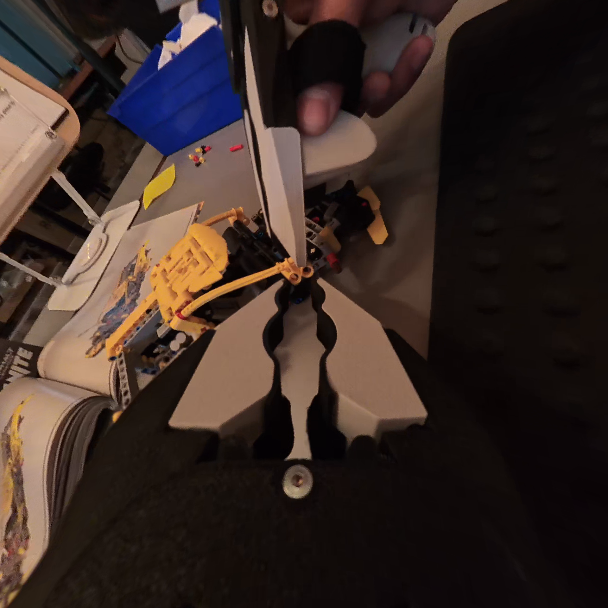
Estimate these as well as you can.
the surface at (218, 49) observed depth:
12.6 in.
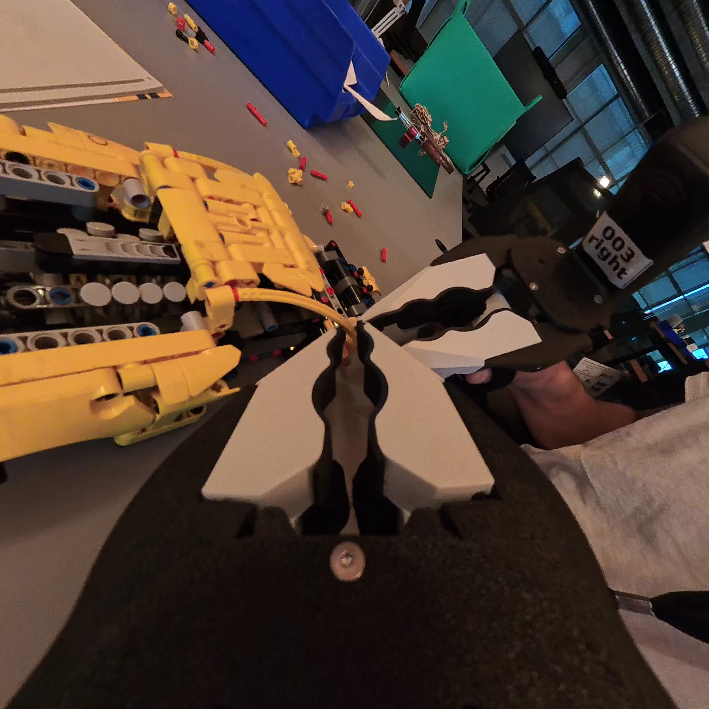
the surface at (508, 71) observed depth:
178.8 in.
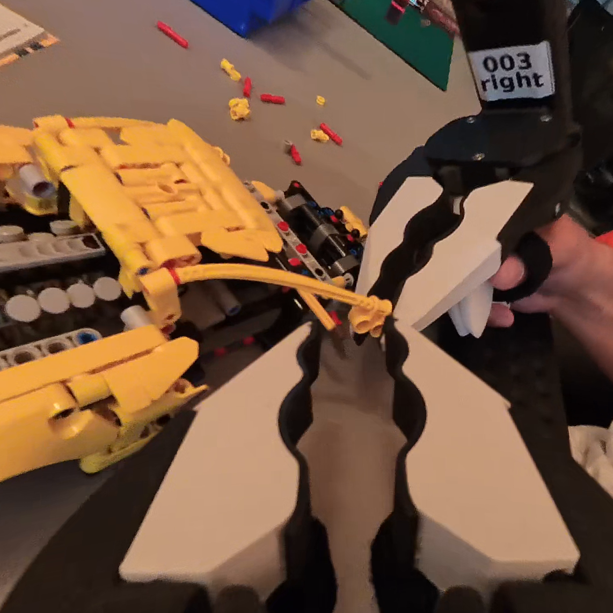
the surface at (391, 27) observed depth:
28.7 in.
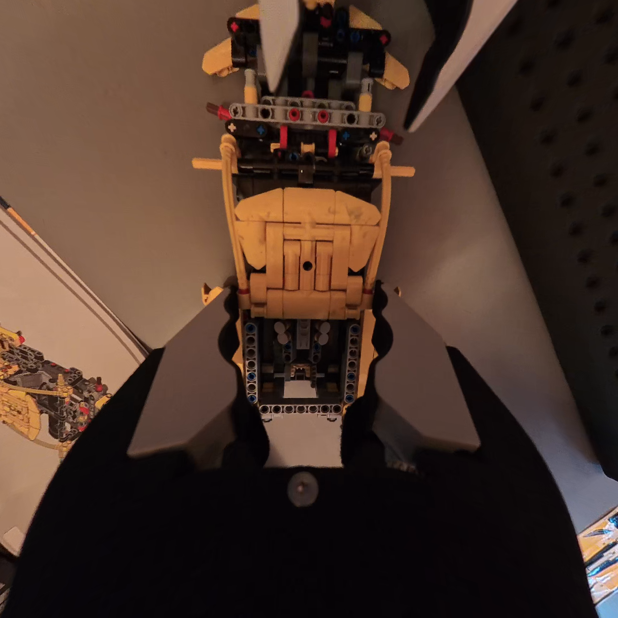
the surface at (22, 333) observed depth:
7.5 in.
